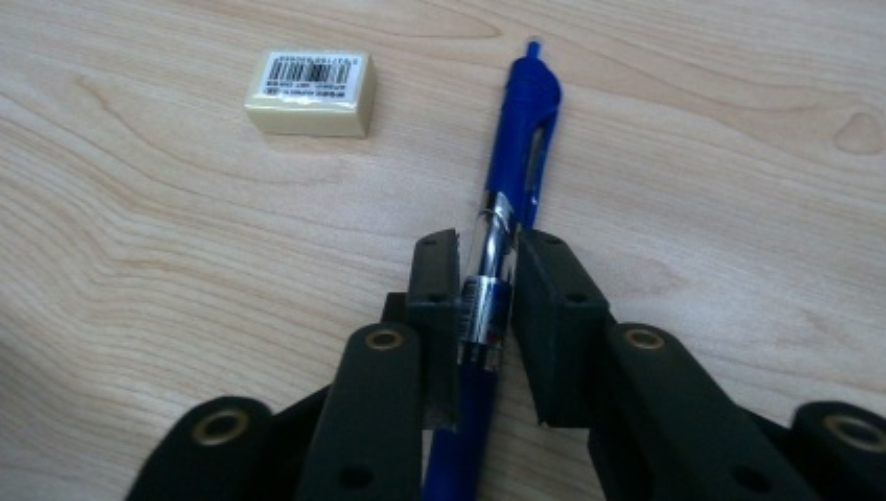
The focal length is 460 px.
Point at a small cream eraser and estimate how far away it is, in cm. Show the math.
Position in the image: (310, 92)
Endpoints: (310, 51), (310, 134)
Apparent size = 134 - 51 = 83 px
Actual size ≈ 2.3 cm
Depth = focal length × actual size / apparent size = 460 × 2.3 / 83 = 12.7 cm
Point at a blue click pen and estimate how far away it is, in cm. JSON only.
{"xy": [523, 134], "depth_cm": 10.4}
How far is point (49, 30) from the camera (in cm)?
15.4
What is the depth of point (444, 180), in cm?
12.6
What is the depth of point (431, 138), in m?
0.130
